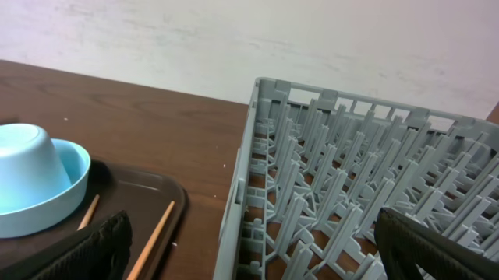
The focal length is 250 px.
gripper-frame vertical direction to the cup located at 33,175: down
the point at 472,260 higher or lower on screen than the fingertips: lower
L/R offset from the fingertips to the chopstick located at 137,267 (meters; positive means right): -0.102
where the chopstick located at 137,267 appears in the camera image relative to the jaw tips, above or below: below
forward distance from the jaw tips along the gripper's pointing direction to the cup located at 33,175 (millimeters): 125
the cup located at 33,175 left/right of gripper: left
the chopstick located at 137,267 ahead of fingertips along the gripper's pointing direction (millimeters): 90
